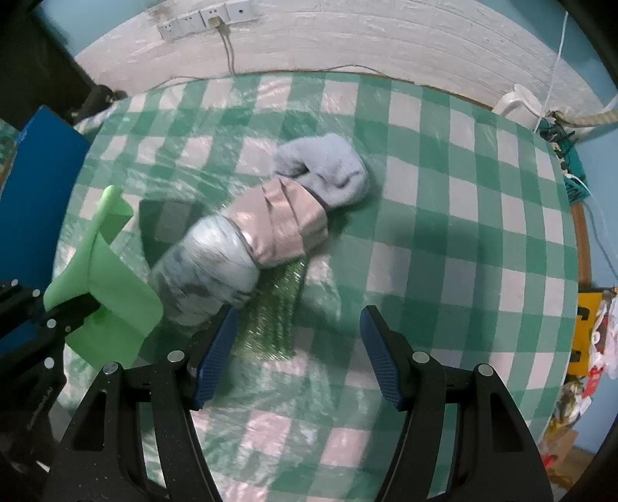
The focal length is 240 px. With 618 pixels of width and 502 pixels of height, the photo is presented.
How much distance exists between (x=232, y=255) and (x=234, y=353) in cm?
8.2

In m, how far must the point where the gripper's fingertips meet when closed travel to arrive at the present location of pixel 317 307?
0.032

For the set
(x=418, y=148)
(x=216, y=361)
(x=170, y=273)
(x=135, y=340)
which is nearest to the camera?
(x=216, y=361)

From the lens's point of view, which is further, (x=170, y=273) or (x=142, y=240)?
(x=142, y=240)

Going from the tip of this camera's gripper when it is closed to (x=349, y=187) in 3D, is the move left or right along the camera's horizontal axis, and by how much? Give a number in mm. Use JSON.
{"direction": "right", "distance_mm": 28}

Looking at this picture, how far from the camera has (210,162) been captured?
185 mm

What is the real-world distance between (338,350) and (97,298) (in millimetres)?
162

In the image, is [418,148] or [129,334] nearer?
[129,334]

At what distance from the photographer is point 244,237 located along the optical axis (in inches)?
4.67

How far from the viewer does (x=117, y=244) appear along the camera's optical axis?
0.579ft

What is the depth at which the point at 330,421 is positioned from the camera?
0.444ft

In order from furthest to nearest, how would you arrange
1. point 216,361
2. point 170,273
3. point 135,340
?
point 135,340
point 170,273
point 216,361

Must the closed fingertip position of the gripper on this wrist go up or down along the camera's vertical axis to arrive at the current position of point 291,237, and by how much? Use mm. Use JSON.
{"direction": "up", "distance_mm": 43}

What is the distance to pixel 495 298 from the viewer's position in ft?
0.461

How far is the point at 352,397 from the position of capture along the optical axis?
0.460 ft

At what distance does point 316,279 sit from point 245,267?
0.196 feet

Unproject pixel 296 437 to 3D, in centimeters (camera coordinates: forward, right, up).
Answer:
(13.2, -0.2, -13.4)

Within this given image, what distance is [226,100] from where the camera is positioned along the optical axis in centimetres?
18.6

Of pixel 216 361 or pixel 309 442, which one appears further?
pixel 309 442

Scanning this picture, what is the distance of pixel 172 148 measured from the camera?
189 millimetres

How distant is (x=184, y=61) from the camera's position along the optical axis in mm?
573

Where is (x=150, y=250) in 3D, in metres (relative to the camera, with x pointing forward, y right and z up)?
(0.176, -0.128, 0.000)

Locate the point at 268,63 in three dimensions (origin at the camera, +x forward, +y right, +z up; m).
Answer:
(0.606, -0.102, 0.615)

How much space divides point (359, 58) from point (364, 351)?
2.538ft

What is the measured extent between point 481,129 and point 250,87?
0.739 feet

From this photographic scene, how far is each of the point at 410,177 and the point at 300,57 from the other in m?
0.685

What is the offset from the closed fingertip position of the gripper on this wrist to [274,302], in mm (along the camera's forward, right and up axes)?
(29, -17, 1)
